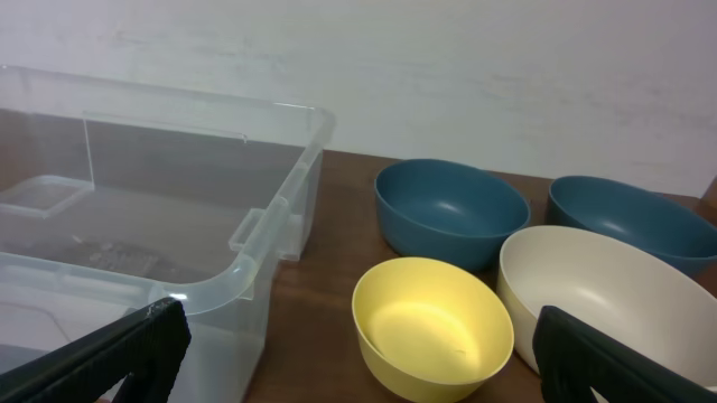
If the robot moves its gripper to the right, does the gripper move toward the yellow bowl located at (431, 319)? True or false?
True.
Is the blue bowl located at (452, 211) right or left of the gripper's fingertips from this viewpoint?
Right.
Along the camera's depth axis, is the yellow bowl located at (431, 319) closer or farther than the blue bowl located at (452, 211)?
Closer.
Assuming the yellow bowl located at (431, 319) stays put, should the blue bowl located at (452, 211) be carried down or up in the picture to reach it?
Down.
